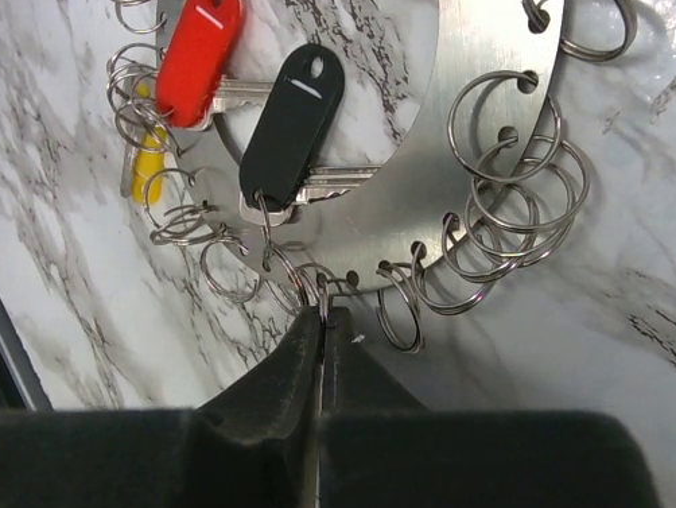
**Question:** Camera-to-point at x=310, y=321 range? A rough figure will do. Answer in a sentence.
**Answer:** The point at x=310, y=321 sits about 129 millimeters away.

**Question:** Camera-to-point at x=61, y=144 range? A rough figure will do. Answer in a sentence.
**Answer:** The point at x=61, y=144 sits about 261 millimeters away.

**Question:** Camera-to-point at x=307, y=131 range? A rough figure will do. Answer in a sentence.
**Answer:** The point at x=307, y=131 sits about 144 millimeters away.

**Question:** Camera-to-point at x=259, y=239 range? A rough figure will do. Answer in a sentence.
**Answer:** The point at x=259, y=239 sits about 170 millimeters away.

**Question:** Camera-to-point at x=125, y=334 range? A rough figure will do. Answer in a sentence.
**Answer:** The point at x=125, y=334 sits about 249 millimeters away.

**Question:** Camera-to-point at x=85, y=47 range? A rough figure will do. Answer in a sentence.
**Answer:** The point at x=85, y=47 sits about 228 millimeters away.

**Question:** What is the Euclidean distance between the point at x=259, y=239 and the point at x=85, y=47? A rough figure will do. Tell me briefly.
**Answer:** Roughly 133 millimeters.

